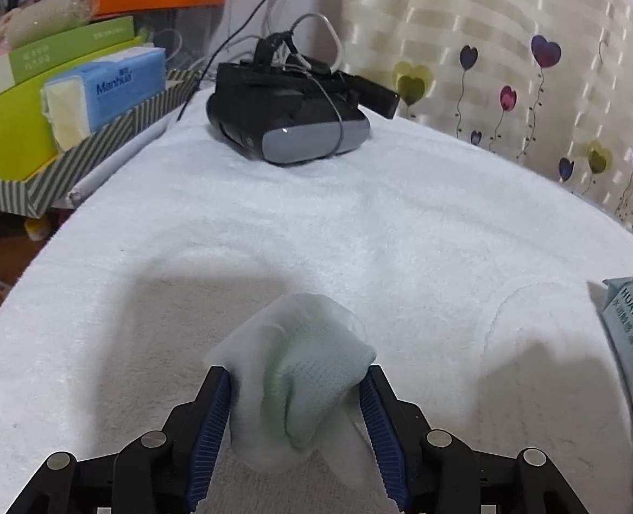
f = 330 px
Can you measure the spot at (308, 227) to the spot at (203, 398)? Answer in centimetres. 14.3
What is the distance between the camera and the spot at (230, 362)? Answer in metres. 0.112
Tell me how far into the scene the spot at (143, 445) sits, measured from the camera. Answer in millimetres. 65
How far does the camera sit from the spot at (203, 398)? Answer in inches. 3.6
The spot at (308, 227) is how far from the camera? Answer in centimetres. 21.7
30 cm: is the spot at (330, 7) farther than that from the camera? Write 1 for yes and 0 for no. 1
